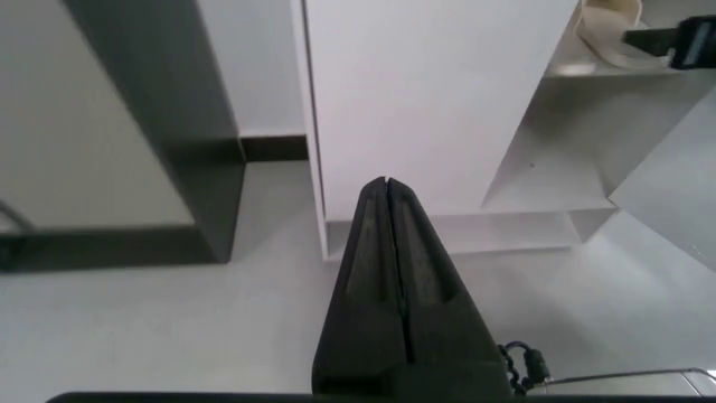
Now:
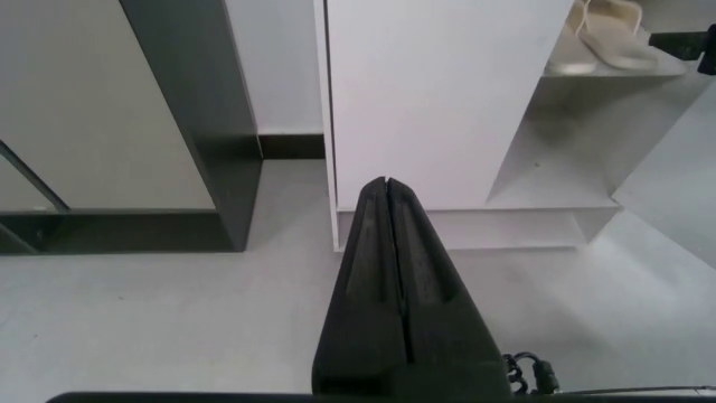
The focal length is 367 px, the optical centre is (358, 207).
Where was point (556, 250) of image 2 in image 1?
[551, 251]
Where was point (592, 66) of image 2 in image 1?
[592, 66]
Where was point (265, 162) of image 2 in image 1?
[248, 166]
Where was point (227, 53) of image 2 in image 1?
[202, 52]
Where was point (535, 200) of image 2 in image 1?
[531, 203]
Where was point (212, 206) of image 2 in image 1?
[189, 219]
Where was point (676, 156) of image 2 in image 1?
[677, 157]
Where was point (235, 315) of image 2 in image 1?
[221, 331]
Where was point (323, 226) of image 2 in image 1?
[311, 233]
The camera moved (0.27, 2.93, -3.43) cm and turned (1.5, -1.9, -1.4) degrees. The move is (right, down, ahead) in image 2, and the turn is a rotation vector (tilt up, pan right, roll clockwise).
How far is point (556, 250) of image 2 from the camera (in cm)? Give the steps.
Same point in image 1: (551, 251)
Lens distortion: small
Without the rotation = (551, 251) rotated by (-1.5, 1.9, 1.4) degrees = (566, 267)
Disparity in y = 267 - 250 = 17 px
Pixels from centre = 267 - 207 = 60 px
Depth = (focal length · move down - pixels from centre · move ahead) / disparity = (367 · 2.93 - 60 · (-3.43)) / 17 = (1075.31 - (-205.8)) / 17 = 1281.11 / 17 = 75.4 cm
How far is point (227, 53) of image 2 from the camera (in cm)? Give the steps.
Same point in image 1: (202, 52)
Lens distortion: small
Without the rotation = (202, 52) rotated by (-1.5, 1.9, 1.4) degrees = (221, 62)
Disparity in y = 62 - 53 = 9 px, too small to triangulate
Estimated depth ≈ 64.6 cm
